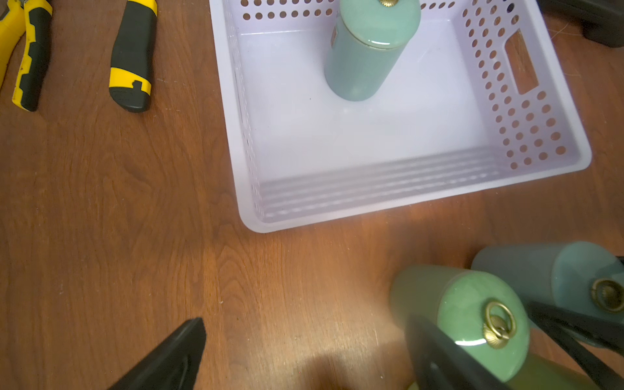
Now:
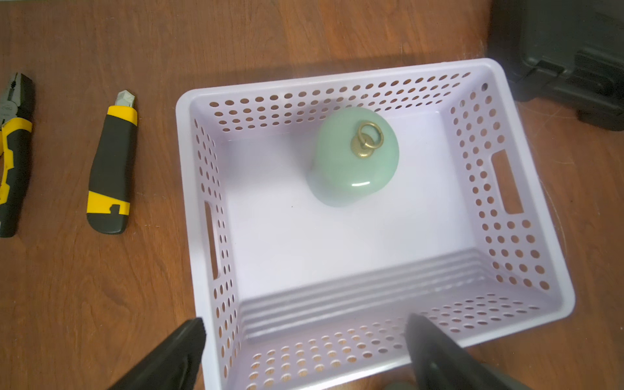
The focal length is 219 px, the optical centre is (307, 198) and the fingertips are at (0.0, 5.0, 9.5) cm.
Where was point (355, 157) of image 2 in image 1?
[380, 4]
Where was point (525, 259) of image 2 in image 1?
[541, 132]
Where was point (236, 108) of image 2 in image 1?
out of view
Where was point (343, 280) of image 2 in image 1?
[360, 168]
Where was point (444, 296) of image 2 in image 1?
[460, 187]
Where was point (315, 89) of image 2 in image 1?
out of view
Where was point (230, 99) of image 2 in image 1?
out of view
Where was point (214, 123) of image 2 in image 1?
[237, 2]
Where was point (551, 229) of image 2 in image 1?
[568, 96]
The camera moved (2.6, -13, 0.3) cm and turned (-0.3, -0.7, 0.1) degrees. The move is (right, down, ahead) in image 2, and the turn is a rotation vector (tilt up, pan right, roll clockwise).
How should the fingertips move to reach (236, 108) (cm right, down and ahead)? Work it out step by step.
Same point in image 1: out of view, so can't triangulate
Estimated depth ~ 22.8 cm
Right of the camera ~ -7.5 cm
Down from the camera ~ -8.8 cm
From the fingertips = (right, down, depth) - fingertips = (-7.5, -8.8, 22.8) - (0.0, 5.0, 9.5) = (-7.5, -13.8, 13.3) cm
Between the fingers? no
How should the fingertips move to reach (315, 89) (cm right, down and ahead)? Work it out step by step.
Same point in image 1: out of view, so can't triangulate
Estimated depth ~ 22.5 cm
Right of the camera ~ 0.7 cm
Down from the camera ~ -10.5 cm
From the fingertips = (right, down, depth) - fingertips = (0.7, -10.5, 22.5) - (0.0, 5.0, 9.5) = (0.7, -15.5, 13.0) cm
Between the fingers? no
